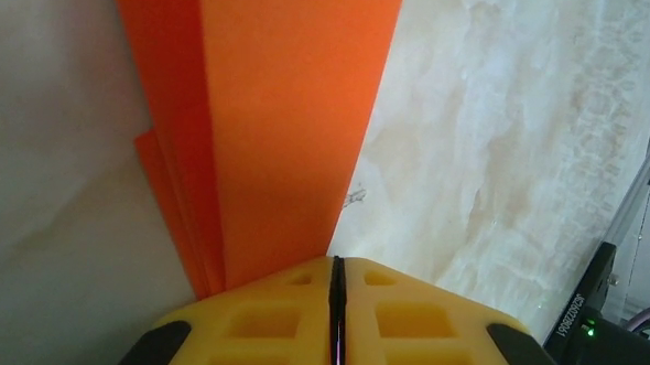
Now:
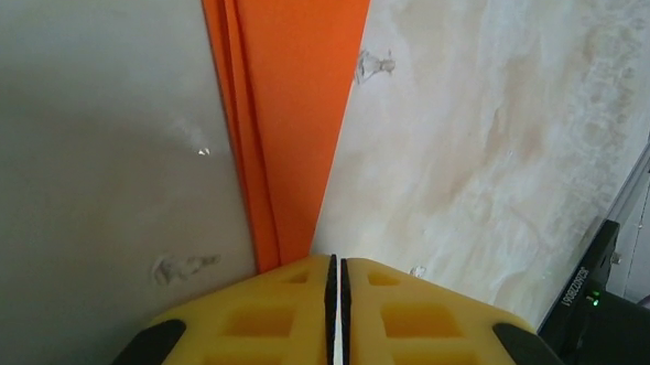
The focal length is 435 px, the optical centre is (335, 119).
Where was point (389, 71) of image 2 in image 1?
[360, 199]
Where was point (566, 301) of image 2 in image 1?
[562, 331]
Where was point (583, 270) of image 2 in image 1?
[578, 298]
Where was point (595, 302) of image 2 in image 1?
[590, 332]
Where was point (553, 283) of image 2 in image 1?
[547, 318]
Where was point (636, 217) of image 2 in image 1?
[635, 229]
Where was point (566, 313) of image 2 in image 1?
[562, 344]
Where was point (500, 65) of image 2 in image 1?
[480, 150]
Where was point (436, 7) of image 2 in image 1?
[408, 124]
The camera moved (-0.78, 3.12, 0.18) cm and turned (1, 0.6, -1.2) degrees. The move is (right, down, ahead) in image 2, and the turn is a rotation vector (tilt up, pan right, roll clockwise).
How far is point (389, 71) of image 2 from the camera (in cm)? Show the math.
In image 1: (360, 199)
Lens distortion: small
Without the rotation = (360, 199) rotated by (-1, -0.6, 1.2) degrees = (354, 207)
Shift in y = 207 − 71 = 136 px
Pixels from centre = 207 − 119 = 88 px
Depth = (focal length × move down − pixels from centre × move ahead) / shift = (435 × 3.12 − 88 × 0.18) / 136 = (1357.2 − 15.84) / 136 = 1341.36 / 136 = 9.9 cm
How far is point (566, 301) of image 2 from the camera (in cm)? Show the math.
In image 1: (562, 331)
Lens distortion: small
Without the rotation = (562, 331) rotated by (-1, -0.6, 1.2) degrees = (554, 344)
Shift in y = 344 − 301 = 43 px
Pixels from centre = 344 − 119 = 225 px
Depth = (focal length × move down − pixels from centre × move ahead) / shift = (435 × 3.12 − 225 × 0.18) / 43 = (1357.2 − 40.5) / 43 = 1316.7 / 43 = 30.6 cm
